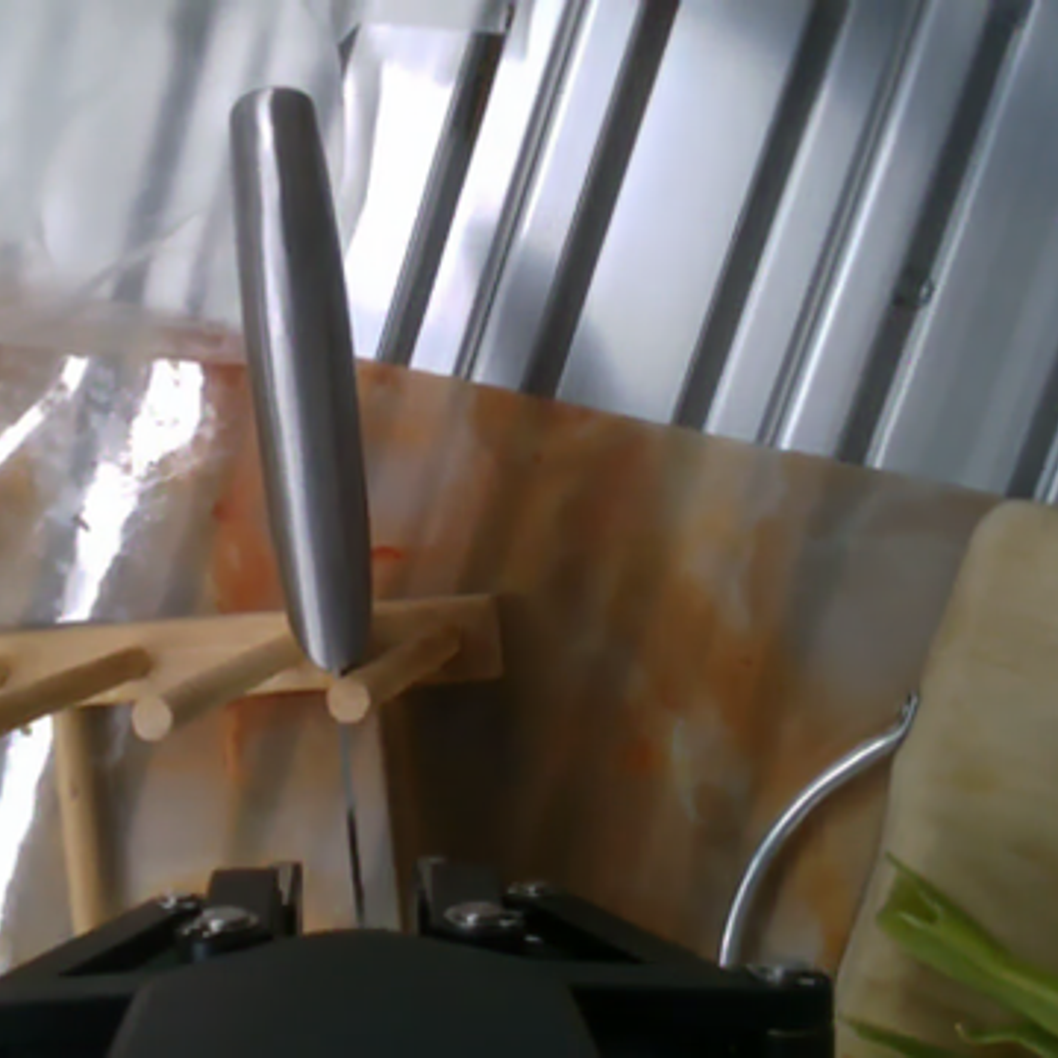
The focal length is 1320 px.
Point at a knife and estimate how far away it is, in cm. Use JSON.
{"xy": [298, 342], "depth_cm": 26.1}
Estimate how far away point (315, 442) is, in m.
0.263
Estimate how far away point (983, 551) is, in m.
0.307
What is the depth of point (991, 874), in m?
0.308
